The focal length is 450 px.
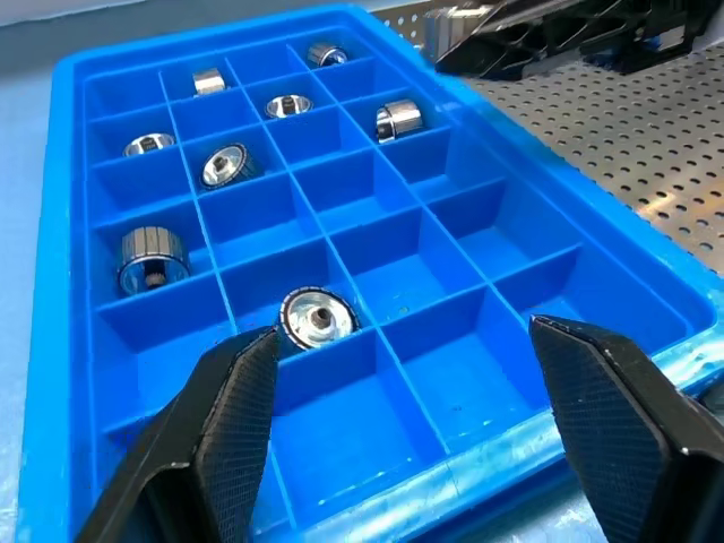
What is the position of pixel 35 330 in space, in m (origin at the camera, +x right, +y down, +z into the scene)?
(-0.117, 0.020, 0.158)

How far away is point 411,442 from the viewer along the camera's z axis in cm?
19.1

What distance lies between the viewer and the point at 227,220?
257mm

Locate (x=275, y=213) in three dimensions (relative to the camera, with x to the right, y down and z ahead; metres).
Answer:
(-0.051, -0.038, 0.268)

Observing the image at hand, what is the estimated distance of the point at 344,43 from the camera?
0.366 m

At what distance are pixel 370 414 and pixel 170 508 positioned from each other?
14.7 cm

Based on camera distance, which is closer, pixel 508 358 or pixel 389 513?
pixel 389 513

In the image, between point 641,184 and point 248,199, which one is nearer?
point 248,199

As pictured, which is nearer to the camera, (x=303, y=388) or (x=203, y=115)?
(x=303, y=388)

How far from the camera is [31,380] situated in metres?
0.145

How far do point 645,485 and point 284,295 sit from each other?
0.624 feet

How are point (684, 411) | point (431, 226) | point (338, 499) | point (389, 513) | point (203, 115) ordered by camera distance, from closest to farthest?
point (684, 411)
point (389, 513)
point (338, 499)
point (431, 226)
point (203, 115)

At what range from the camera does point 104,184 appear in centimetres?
25.8

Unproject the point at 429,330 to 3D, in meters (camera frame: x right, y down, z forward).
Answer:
(0.032, 0.026, 0.209)

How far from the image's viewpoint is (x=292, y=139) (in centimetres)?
29.3

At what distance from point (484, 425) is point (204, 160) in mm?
222

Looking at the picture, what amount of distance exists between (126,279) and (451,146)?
20.7 centimetres

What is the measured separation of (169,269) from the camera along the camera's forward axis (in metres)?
0.220

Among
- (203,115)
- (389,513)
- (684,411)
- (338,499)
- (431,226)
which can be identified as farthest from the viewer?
(203,115)

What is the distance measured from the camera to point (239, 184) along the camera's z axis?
0.819 feet

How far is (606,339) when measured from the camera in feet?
0.270

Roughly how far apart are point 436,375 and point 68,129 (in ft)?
0.805

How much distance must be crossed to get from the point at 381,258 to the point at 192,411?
18.9 cm
